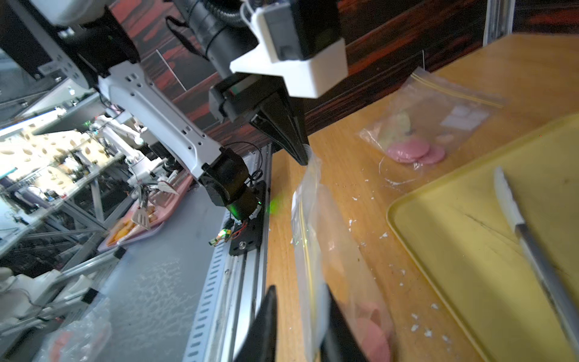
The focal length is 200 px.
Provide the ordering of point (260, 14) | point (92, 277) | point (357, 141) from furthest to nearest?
1. point (92, 277)
2. point (357, 141)
3. point (260, 14)

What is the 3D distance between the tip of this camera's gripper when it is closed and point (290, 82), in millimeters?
109

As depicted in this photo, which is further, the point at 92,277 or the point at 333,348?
the point at 92,277

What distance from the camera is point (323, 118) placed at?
687mm

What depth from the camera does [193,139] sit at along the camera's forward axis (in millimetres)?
353

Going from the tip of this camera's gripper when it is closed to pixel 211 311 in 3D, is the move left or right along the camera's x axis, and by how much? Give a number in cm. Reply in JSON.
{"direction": "left", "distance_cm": 13.5}

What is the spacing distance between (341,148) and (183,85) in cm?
49.5

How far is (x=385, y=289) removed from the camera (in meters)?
0.24

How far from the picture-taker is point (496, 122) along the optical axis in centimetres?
34.2

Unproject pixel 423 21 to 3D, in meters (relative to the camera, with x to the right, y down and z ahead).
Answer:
(0.358, -0.403, 0.557)

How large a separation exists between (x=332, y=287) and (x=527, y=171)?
0.29m

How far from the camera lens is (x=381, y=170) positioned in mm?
389

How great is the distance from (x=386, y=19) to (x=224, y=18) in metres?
0.57

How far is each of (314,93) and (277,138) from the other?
0.320 ft

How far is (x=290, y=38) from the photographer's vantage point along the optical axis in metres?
0.10

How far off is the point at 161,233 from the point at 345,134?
60.7 centimetres

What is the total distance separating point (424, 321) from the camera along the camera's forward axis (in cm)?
20.7

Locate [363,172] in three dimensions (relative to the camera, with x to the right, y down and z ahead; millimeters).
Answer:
(141, -12, 407)

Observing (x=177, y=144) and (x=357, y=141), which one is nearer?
(x=177, y=144)

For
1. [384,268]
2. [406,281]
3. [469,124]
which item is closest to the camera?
[406,281]

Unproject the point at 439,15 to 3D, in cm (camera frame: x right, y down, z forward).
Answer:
(40.0, -41.6, 55.2)

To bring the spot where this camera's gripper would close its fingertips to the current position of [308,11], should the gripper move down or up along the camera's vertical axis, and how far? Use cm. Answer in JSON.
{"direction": "up", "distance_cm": 12.5}

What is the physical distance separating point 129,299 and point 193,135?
393 mm

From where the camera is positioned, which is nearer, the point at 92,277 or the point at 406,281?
the point at 406,281

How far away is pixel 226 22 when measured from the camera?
0.16 metres

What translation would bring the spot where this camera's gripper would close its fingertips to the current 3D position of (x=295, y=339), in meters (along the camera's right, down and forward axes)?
(0.003, 0.134, 0.154)

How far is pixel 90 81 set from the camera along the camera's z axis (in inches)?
11.29
